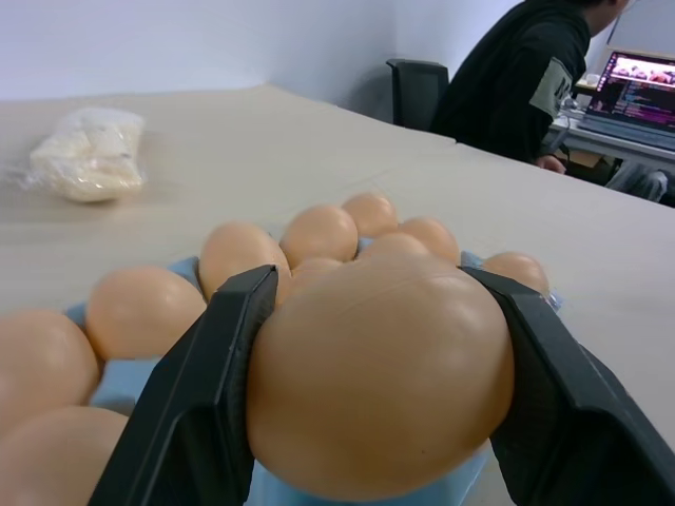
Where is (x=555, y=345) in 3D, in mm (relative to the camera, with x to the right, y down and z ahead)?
(36, 15, 66)

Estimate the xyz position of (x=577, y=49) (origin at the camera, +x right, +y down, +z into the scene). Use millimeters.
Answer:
(518, -432, 858)

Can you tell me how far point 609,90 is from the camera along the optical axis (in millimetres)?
1144

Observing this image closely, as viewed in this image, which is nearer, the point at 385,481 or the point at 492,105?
the point at 385,481

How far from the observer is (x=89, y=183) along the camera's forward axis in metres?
0.28

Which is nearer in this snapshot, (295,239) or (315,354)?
(315,354)

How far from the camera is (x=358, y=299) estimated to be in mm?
71

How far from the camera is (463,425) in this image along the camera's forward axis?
0.07 meters

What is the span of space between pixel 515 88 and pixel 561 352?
941 mm

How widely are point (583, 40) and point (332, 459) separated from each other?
1086 mm

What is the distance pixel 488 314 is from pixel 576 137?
3.851 ft

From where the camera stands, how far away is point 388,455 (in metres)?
0.06

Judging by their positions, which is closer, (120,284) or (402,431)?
(402,431)

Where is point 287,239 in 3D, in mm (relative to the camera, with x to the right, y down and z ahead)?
(-24, -7, 223)

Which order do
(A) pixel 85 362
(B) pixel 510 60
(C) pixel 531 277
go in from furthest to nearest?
(B) pixel 510 60
(C) pixel 531 277
(A) pixel 85 362

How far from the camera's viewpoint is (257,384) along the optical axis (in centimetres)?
7.0

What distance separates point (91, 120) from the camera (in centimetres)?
35.3

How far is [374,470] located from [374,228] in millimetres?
196

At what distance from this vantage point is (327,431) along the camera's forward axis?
0.06 metres

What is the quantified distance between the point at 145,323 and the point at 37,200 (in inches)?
8.46

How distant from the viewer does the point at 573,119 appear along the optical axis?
111.0 centimetres

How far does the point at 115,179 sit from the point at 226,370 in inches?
10.47

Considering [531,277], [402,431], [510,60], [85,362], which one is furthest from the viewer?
[510,60]
